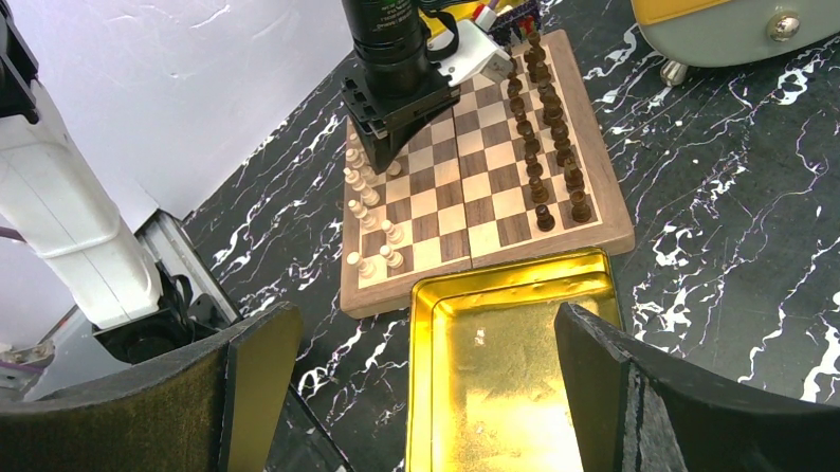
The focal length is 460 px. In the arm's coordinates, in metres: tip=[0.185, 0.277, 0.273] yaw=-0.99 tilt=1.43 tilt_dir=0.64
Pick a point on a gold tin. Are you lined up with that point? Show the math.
Gold tin: at (490, 425)
Where the gripper would land, going straight down: (567, 439)
Gap right in the image ≈ -0.061 m
Gap up in the image ≈ 0.015 m
Image right, in the arm's axes = (cos(yaw), sin(yaw)) = (cos(-0.99), sin(-0.99)) = (0.549, -0.836)
Image up, in the arm's axes = (-sin(yaw), cos(yaw)) = (0.836, 0.549)
Move = gap right × image right + gap up × image up = -0.061 × (0.549, -0.836) + 0.015 × (0.836, 0.549) = (-0.021, 0.059) m
Target = tip + move = (0.185, 0.277) + (-0.021, 0.059) = (0.164, 0.336) m
Distance to move = √((-0.021)² + 0.059²) = 0.063 m
Lined up (within 0.02 m)? 0.063 ≥ 0.02, so no
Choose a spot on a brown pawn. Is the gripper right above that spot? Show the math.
Brown pawn: at (543, 216)
Where the gripper would land, going straight down: (567, 439)
Gap right in the image ≈ 0.013 m (measured in the arm's xy plane; from this camera angle, the point appears left of the landing spot)
Gap up in the image ≈ 0.173 m
Image right, in the arm's axes = (cos(yaw), sin(yaw)) = (cos(-0.99), sin(-0.99)) = (0.549, -0.836)
Image up, in the arm's axes = (-sin(yaw), cos(yaw)) = (0.836, 0.549)
Move = gap right × image right + gap up × image up = 0.013 × (0.549, -0.836) + 0.173 × (0.836, 0.549) = (0.152, 0.084) m
Target = tip + move = (0.185, 0.277) + (0.152, 0.084) = (0.337, 0.361) m
Distance to move = √(0.152² + 0.084²) = 0.174 m
Lined up (within 0.02 m)? 0.174 ≥ 0.02, so no
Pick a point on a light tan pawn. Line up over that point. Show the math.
Light tan pawn: at (394, 258)
Where the gripper would land, going straight down: (567, 439)
Gap right in the image ≈ -0.137 m
Gap up in the image ≈ 0.172 m
Image right, in the arm's axes = (cos(yaw), sin(yaw)) = (cos(-0.99), sin(-0.99)) = (0.549, -0.836)
Image up, in the arm's axes = (-sin(yaw), cos(yaw)) = (0.836, 0.549)
Move = gap right × image right + gap up × image up = -0.137 × (0.549, -0.836) + 0.172 × (0.836, 0.549) = (0.069, 0.209) m
Target = tip + move = (0.185, 0.277) + (0.069, 0.209) = (0.254, 0.486) m
Distance to move = √(0.069² + 0.209²) = 0.220 m
Lined up before moving (within 0.02 m)? 0.220 ≥ 0.02, so no
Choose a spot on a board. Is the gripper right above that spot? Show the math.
Board: at (459, 205)
Where the gripper would land, going straight down: (567, 439)
Gap right in the image ≈ -0.071 m
Gap up in the image ≈ 0.224 m
Image right, in the arm's axes = (cos(yaw), sin(yaw)) = (cos(-0.99), sin(-0.99)) = (0.549, -0.836)
Image up, in the arm's axes = (-sin(yaw), cos(yaw)) = (0.836, 0.549)
Move = gap right × image right + gap up × image up = -0.071 × (0.549, -0.836) + 0.224 × (0.836, 0.549) = (0.148, 0.182) m
Target = tip + move = (0.185, 0.277) + (0.148, 0.182) = (0.333, 0.459) m
Distance to move = √(0.148² + 0.182²) = 0.235 m
Lined up (within 0.02 m)? 0.235 ≥ 0.02, so no
